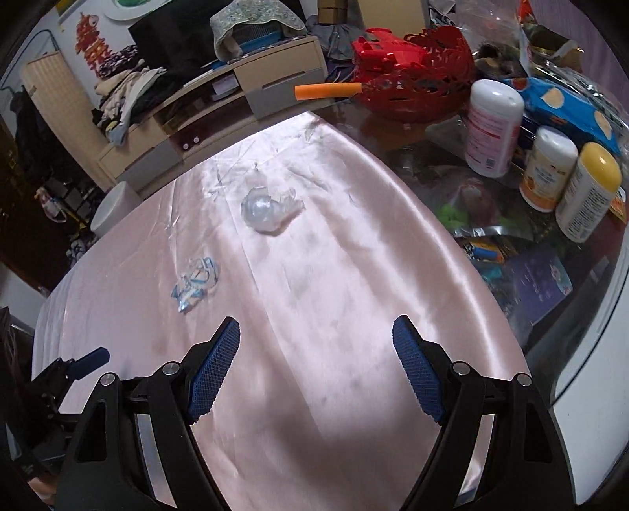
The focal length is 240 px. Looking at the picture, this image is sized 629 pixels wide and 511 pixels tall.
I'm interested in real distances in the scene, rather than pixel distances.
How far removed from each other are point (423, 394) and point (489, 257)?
0.991 feet

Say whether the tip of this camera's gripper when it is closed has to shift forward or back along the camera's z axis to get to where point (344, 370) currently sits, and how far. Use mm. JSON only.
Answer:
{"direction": "forward", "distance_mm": 26}

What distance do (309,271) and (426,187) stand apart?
0.259 m

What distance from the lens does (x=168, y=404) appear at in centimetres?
5.3

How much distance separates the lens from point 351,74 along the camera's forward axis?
1057 mm

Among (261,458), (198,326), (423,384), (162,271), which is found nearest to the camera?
(423,384)

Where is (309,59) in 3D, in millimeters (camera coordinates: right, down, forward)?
(-21, -1108, 1011)

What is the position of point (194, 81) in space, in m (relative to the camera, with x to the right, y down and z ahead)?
(-0.663, -0.979, 0.951)

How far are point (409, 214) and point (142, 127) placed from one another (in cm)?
146.6

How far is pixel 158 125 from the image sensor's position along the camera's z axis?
997mm

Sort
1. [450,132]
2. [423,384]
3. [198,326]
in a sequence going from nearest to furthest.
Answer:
[423,384]
[198,326]
[450,132]

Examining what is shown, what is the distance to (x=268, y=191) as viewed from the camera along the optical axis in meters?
0.228

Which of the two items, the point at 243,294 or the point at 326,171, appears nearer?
the point at 243,294

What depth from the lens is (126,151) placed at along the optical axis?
100.6 cm

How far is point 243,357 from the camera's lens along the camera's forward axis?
0.588 feet

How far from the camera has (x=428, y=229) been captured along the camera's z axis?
17.4cm

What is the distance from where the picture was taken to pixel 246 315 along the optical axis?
0.655 ft

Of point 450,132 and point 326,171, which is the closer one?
point 326,171

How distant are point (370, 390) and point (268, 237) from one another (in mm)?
170

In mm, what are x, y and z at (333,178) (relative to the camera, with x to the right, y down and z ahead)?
(22, -87, 254)

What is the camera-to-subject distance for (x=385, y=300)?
0.174m

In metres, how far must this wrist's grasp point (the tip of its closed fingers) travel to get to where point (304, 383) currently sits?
0.060

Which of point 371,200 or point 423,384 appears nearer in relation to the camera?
point 423,384

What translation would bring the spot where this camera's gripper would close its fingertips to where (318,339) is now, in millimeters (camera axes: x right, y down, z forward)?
(2, 23, 43)

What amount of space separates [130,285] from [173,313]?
0.404ft

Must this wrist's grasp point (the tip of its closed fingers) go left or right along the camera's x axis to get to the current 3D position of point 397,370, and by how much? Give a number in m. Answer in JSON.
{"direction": "right", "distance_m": 0.056}

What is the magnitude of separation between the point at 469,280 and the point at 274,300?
0.505ft
